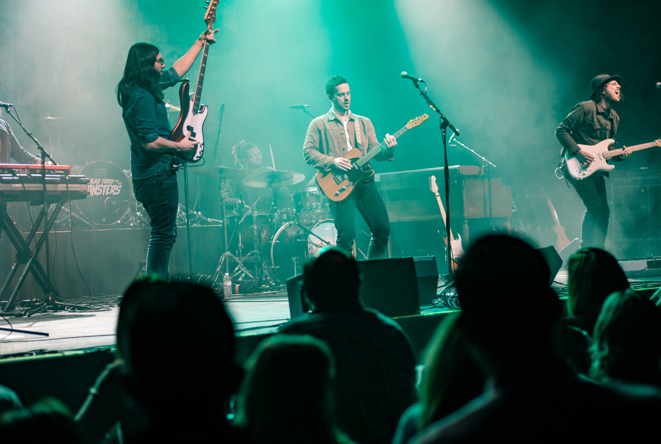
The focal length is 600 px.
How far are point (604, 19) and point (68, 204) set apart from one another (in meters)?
9.03

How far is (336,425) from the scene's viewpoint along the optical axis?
79.7 inches

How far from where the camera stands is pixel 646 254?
913cm

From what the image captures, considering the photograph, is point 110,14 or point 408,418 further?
point 110,14

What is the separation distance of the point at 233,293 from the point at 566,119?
181 inches

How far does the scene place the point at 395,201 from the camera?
8.87 m

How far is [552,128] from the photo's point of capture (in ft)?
34.0

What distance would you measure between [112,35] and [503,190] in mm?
6724

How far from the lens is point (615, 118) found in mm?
7179

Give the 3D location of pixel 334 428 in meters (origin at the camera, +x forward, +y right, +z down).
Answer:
(1.53, 0.01, 0.52)

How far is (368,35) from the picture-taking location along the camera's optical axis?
10450 millimetres

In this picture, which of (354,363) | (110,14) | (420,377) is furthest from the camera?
(110,14)

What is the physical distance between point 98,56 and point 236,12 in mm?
2444

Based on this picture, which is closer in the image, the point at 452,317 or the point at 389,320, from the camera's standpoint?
the point at 452,317

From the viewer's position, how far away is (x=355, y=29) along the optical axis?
10.5m

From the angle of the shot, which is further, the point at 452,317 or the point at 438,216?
the point at 438,216

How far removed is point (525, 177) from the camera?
1044 cm

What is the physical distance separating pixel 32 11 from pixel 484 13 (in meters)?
7.07

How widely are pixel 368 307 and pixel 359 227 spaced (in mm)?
5082

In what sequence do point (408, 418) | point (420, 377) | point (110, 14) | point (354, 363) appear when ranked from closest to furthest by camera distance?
point (408, 418)
point (354, 363)
point (420, 377)
point (110, 14)

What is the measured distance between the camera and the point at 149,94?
14.9ft

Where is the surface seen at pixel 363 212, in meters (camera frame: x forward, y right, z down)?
(6.06, 0.33, -0.09)

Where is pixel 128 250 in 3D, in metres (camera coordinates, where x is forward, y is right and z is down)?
(8.13, -2.71, 0.38)
